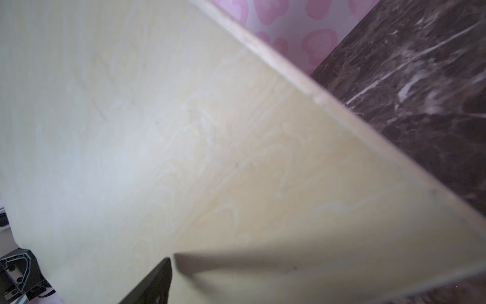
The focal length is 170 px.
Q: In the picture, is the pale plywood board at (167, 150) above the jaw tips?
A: Yes.
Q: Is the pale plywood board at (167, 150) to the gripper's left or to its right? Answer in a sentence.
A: In this image, the pale plywood board at (167, 150) sits on the gripper's left.
